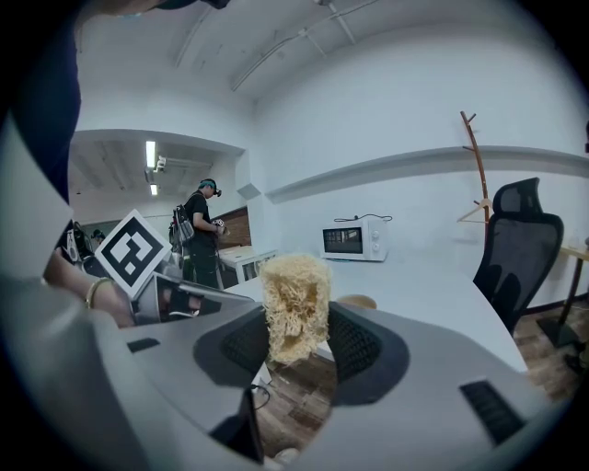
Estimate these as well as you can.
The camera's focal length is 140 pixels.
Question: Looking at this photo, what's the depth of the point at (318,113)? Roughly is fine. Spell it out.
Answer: Forty-six inches

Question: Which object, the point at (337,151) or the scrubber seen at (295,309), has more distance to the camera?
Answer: The point at (337,151)

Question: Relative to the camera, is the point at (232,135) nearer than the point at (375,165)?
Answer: No

